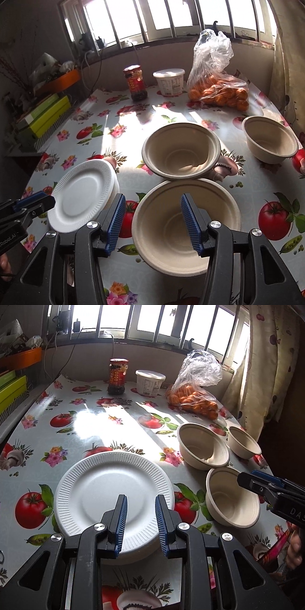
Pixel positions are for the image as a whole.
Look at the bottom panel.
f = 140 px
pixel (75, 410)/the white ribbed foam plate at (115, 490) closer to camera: The white ribbed foam plate at (115, 490).
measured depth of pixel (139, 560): 15.4 centimetres.
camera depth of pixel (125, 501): 11.1 centimetres.
